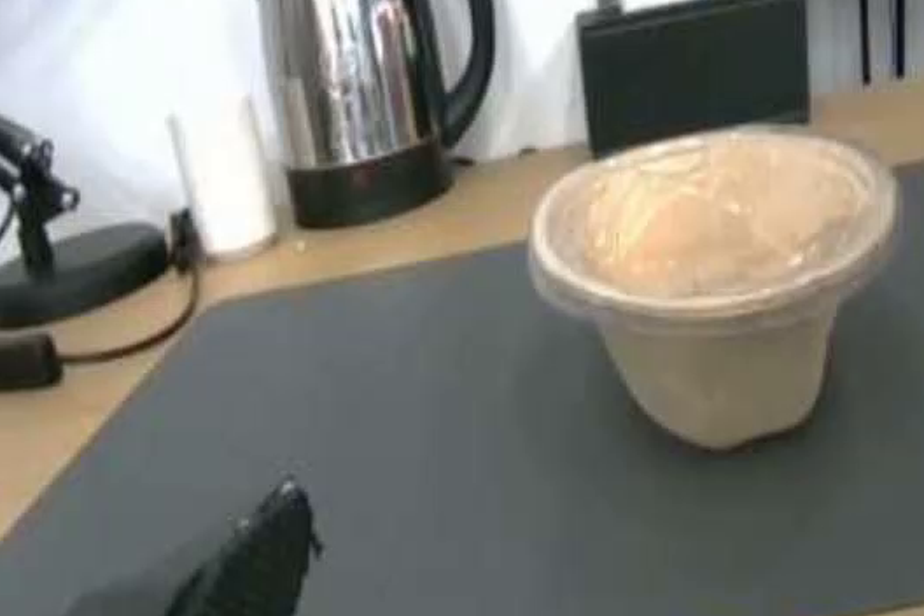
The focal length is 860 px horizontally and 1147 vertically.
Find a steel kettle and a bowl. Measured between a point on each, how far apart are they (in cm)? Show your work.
Steel kettle: pixel (371, 118), depth: about 71.6 cm
Bowl: pixel (709, 249), depth: about 41.5 cm
Difference in the image plane: about 26.9 cm
Depth difference = 71.6 - 41.5 = 30.1 cm
Straight-line distance = sqrt(difference in the image plane^2 + depth difference^2) = sqrt(26.9^2 + 30.1^2) = 40.4 cm
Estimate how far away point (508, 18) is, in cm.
82.8
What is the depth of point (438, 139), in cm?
77.1
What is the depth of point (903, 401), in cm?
33.6
